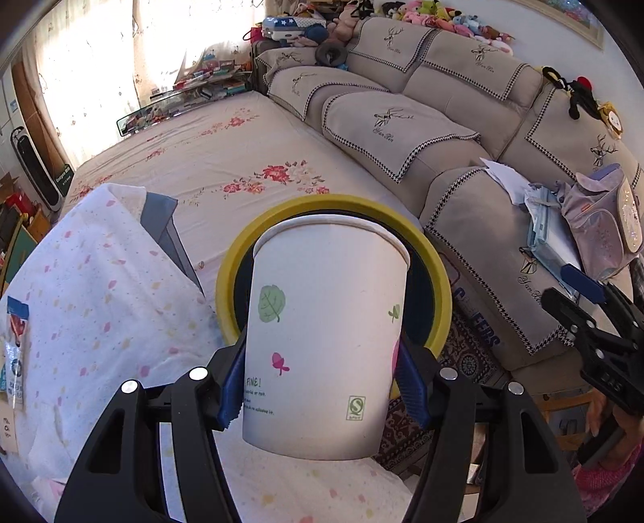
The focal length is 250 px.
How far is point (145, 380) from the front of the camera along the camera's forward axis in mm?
126

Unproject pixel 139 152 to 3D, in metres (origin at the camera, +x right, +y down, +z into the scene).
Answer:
(-1.222, -0.762, 1.222)

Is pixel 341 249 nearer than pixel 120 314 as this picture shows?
Yes

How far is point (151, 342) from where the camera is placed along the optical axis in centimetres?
14.1

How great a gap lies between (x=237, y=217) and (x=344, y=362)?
0.911 metres

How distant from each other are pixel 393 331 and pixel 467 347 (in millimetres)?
977

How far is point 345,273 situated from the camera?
3.31 inches

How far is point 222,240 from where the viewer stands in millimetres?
836

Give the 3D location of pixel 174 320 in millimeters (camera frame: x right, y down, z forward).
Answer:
(-131, 50, 191)

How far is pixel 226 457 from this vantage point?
0.109 meters

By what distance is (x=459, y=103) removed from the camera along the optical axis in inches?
36.90

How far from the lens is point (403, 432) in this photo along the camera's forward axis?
68.0cm

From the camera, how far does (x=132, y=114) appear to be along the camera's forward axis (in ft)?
4.605

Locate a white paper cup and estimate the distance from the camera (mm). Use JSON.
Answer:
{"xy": [323, 334], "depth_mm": 77}

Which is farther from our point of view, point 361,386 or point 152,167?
point 152,167

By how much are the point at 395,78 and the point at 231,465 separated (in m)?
1.771

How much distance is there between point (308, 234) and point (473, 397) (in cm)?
8.0

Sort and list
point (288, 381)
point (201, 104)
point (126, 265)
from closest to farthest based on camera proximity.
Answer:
1. point (288, 381)
2. point (126, 265)
3. point (201, 104)
